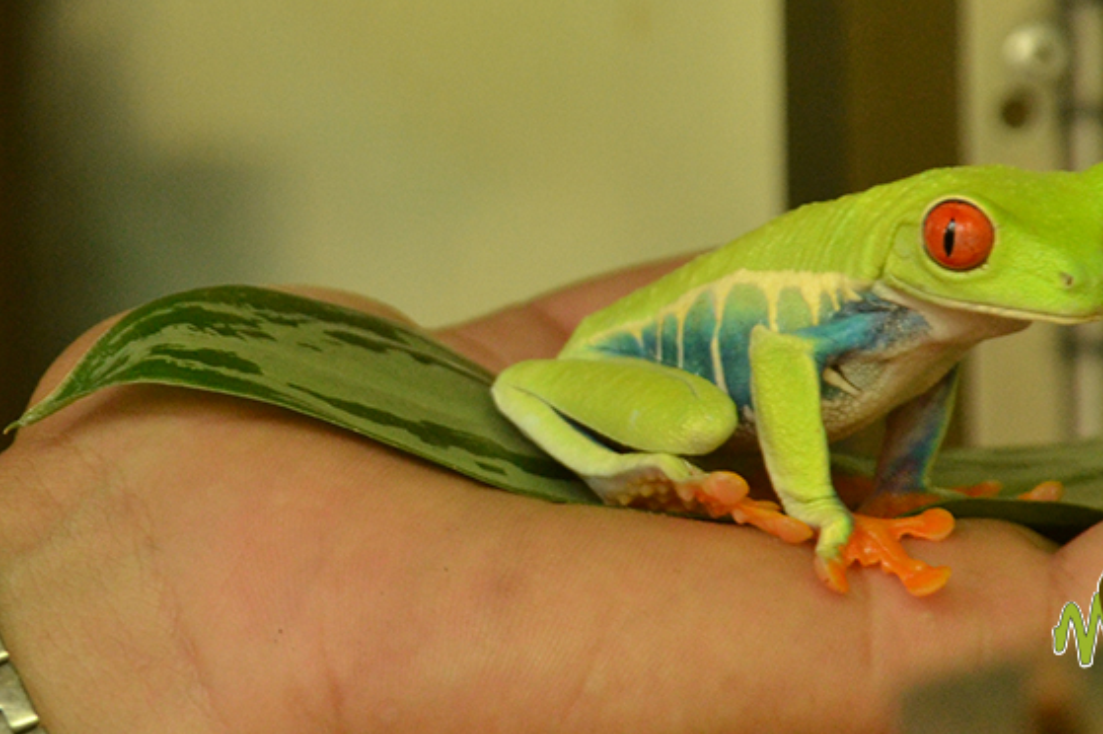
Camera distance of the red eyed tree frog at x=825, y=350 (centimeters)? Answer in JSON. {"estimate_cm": 16.0}
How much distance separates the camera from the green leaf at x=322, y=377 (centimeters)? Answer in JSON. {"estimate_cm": 15.2}
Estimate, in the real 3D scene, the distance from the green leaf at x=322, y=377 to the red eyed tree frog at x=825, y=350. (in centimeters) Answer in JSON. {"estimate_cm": 4.1}
